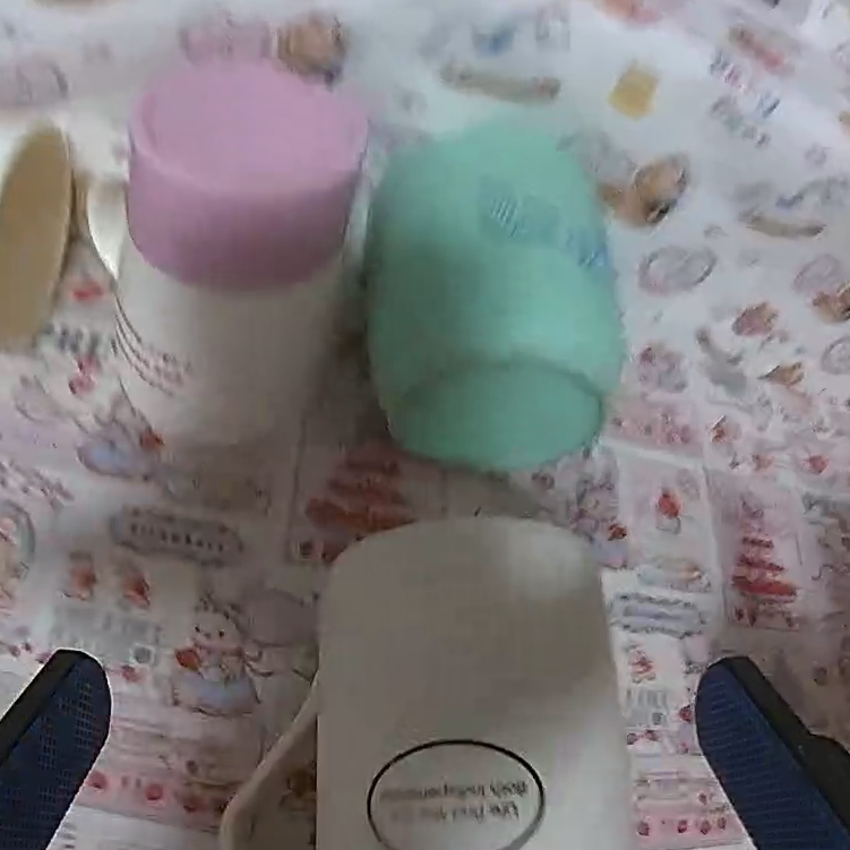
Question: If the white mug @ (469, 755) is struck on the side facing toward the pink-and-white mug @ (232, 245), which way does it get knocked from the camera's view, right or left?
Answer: right

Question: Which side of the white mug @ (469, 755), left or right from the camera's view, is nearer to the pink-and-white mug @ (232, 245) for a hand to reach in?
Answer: left

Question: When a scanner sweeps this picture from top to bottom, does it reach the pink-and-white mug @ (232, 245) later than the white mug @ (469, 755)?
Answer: no

